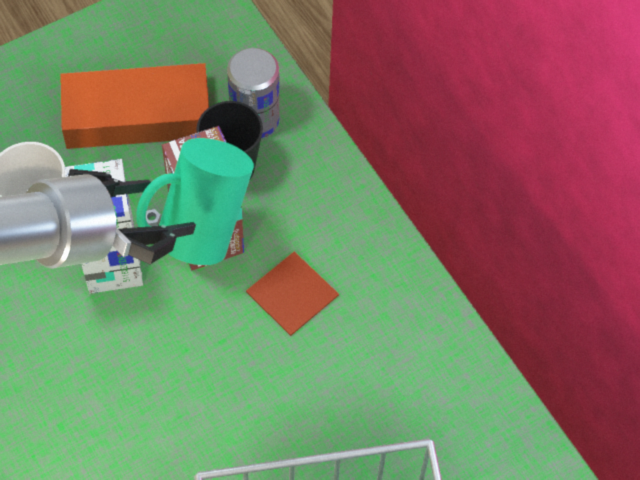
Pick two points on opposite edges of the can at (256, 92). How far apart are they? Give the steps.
Real span ≈ 6.4 cm
Edges: (229, 94), (278, 92)
Span in pixels = √((278 - 229)² + (94 - 92)²) = 49 px
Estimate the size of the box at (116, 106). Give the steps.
Real span ≈ 19.0 cm
Edges: (61, 111), (207, 100)
Span in pixels = √((207 - 61)² + (111 - 100)²) = 146 px
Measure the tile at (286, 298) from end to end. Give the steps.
Real span ≈ 8.1 cm
Edges: (270, 315), (314, 271)
Span in pixels = √((314 - 270)² + (315 - 271)²) = 62 px
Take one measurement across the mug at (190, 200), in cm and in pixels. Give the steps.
Real span ≈ 12.5 cm
Edges: (173, 256), (210, 139)
Span in pixels = √((210 - 173)² + (256 - 139)²) = 123 px
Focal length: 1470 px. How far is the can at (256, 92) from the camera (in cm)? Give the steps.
Distance = focal length × real span / span in pixels = 1470 × 6.4 / 49 = 192.0 cm
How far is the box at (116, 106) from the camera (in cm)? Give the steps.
Distance = focal length × real span / span in pixels = 1470 × 19.0 / 146 = 191.3 cm
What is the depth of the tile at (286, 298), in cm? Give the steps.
Distance = focal length × real span / span in pixels = 1470 × 8.1 / 62 = 192.0 cm
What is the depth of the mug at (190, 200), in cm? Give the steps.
Distance = focal length × real span / span in pixels = 1470 × 12.5 / 123 = 149.4 cm
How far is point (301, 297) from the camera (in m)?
1.833
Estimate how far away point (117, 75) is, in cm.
193.9
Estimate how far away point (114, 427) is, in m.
1.750
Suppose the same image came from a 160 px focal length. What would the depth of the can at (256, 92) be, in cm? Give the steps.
Distance = focal length × real span / span in pixels = 160 × 6.4 / 49 = 20.9 cm
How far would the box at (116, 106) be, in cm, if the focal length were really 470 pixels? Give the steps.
Distance = focal length × real span / span in pixels = 470 × 19.0 / 146 = 61.2 cm
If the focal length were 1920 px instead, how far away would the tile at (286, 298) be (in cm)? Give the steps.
Distance = focal length × real span / span in pixels = 1920 × 8.1 / 62 = 250.8 cm
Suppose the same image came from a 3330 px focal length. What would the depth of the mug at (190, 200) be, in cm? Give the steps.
Distance = focal length × real span / span in pixels = 3330 × 12.5 / 123 = 338.4 cm
